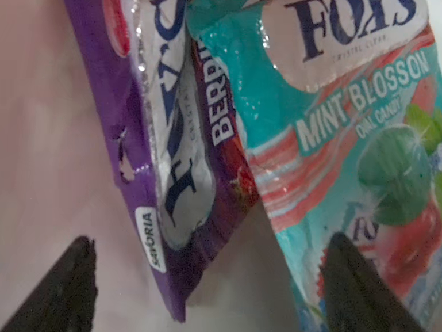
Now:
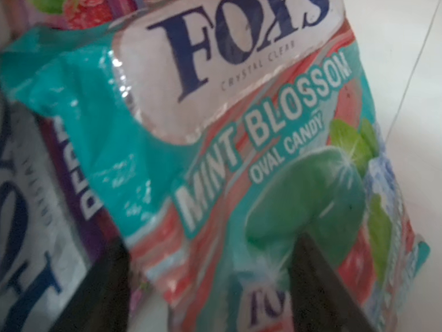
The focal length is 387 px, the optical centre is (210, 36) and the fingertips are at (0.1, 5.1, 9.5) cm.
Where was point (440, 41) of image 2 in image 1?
out of view
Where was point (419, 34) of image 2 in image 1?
out of view
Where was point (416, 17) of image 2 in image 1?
out of view
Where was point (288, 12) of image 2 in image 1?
[383, 11]
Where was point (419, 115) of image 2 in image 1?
out of view
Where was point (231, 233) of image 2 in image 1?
[346, 169]
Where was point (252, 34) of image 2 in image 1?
[354, 23]
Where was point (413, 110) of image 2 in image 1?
out of view
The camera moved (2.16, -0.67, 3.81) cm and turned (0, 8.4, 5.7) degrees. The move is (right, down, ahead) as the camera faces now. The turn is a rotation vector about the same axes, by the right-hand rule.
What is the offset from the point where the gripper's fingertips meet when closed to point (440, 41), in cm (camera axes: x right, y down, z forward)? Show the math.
Same point in image 1: out of view, so can't triangulate
Depth ≈ 15.5 cm
Right of the camera = (x − centre x) × depth ÷ focal length = (440 − 210) × 15.5 ÷ 387 = 9.2 cm
Down from the camera = (y − centre y) × depth ÷ focal length = (41 − 36) × 15.5 ÷ 387 = 0.2 cm
From the fingertips = (right, down, depth) − fingertips = (9.2, 0.2, 15.5) − (0.1, 5.1, 9.5) = (9.1, -4.9, 6.0) cm
Would closing now pinch that exact spot? no
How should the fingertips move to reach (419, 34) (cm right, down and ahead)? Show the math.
Same point in image 1: out of view, so can't triangulate
Depth ≈ 15.5 cm
Right of the camera = (x − centre x) × depth ÷ focal length = (419 − 210) × 15.5 ÷ 387 = 8.4 cm
Down from the camera = (y − centre y) × depth ÷ focal length = (34 − 36) × 15.5 ÷ 387 = -0.1 cm
From the fingertips = (right, down, depth) − fingertips = (8.4, -0.1, 15.5) − (0.1, 5.1, 9.5) = (8.3, -5.2, 6.0) cm
Would closing now pinch that exact spot? no
